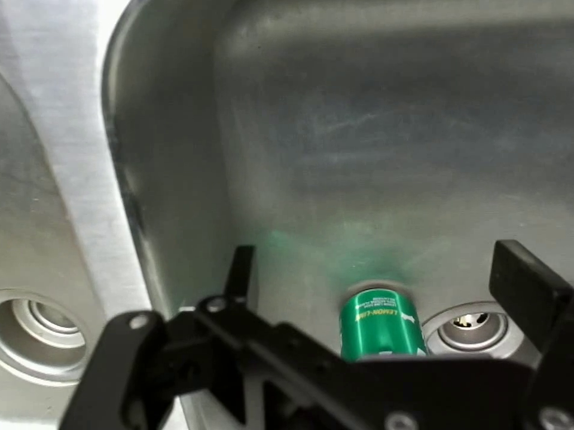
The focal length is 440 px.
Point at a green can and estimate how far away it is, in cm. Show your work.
Location: (379, 323)
Edges: (340, 323), (417, 316)
Apparent size = sqrt((417 - 340)^2 + (323 - 316)^2) = 77 px
Physical size: about 5.4 cm
Depth = focal length * physical size / apparent size = 440 * 5.4 / 77 = 30.9 cm
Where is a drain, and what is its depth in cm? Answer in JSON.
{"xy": [28, 332], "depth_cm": 41.5}
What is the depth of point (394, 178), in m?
0.268
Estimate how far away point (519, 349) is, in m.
0.367
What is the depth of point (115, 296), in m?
0.168
